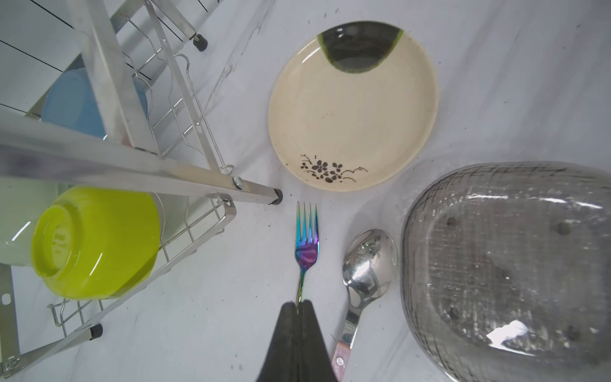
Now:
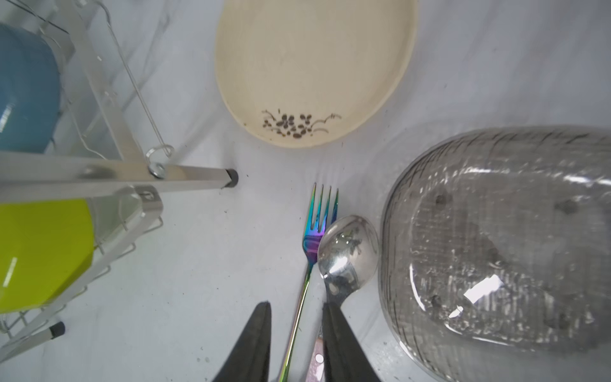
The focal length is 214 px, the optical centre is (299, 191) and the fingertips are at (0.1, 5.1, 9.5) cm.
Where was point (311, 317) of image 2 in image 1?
[332, 325]
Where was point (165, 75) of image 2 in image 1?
[225, 110]
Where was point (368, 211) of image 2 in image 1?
[388, 230]
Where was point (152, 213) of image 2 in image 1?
[230, 216]
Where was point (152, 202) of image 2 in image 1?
[230, 207]
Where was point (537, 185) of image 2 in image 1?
[533, 210]
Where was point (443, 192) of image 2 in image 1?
[452, 215]
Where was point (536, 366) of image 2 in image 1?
[552, 377]
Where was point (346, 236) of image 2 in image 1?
[370, 244]
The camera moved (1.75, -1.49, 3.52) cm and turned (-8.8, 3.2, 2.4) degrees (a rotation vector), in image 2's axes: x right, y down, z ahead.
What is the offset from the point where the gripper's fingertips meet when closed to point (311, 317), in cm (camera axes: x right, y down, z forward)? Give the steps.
Same point in image 1: (332, 325)
Lens distortion: small
Without the rotation = (332, 325) rotated by (8.8, -3.2, -2.4) degrees = (322, 281)
Shift in y = 281 - 317 = -36 px
Pixels from centre = 281 - 191 = 90 px
Depth = (focal length × move down - pixels from centre × move ahead) / shift = (214 × (-1.49) - 90 × 3.52) / (-36) = (-318.86 - 316.8) / (-36) = -635.66 / (-36) = 17.7 cm
Right of the camera ≈ 1.0 cm
Down from the camera ≈ 9.7 cm
Offset = (right, down, depth) - fingertips = (1.0, 9.7, 17.7) - (0.1, 5.1, 9.5) = (0.9, 4.6, 8.2) cm
Would the fingertips close on that exact spot? no
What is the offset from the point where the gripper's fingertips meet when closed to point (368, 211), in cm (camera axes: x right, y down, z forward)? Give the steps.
Same point in image 1: (388, 230)
Lens distortion: small, but non-square pixels can throw off triangulation
Depth ≈ 16.5 cm
Right of the camera = (x - centre x) × depth / focal length = (368 - 299) × 16.5 / 214 = 5.3 cm
Down from the camera = (y - centre y) × depth / focal length = (211 - 191) × 16.5 / 214 = 1.5 cm
Offset = (right, down, depth) - fingertips = (5.3, 1.5, 16.5) - (0.1, 5.1, 9.5) = (5.2, -3.6, 7.0) cm
Would the fingertips close on that exact spot? no
